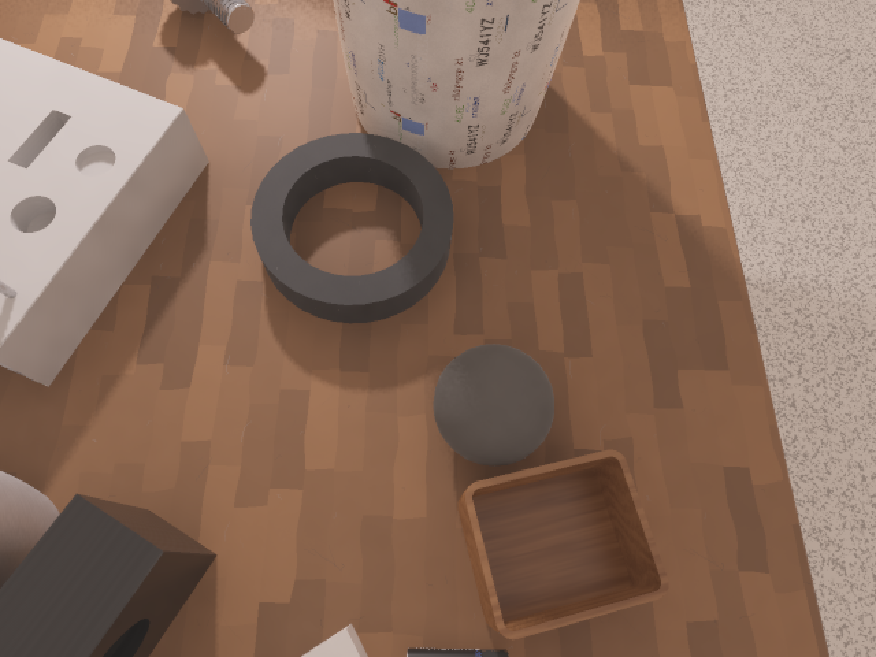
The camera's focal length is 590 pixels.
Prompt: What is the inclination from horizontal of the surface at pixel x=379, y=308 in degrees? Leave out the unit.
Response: 89

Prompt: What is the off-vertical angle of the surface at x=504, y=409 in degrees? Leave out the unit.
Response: 69

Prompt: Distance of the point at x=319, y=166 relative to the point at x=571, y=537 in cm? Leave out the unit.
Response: 23.6

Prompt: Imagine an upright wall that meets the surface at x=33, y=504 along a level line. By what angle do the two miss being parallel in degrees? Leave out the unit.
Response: 6

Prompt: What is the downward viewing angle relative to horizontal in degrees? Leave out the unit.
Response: 68

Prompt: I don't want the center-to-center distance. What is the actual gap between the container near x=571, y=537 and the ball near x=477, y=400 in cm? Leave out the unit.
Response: 0.5

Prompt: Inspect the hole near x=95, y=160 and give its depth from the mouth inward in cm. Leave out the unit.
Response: 0.5

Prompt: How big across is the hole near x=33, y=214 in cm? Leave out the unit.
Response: 2.1

